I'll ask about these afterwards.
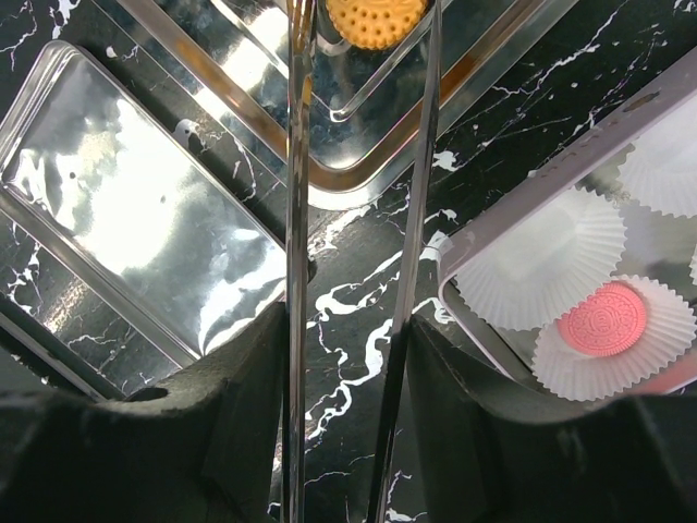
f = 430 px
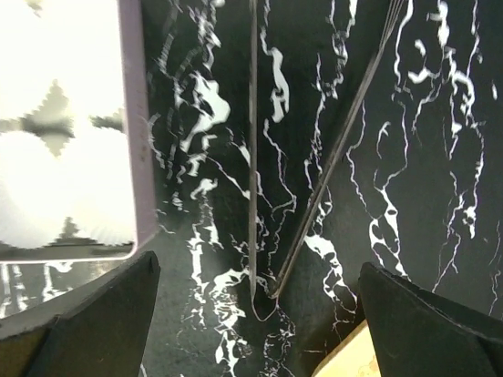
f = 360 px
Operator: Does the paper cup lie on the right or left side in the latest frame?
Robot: left
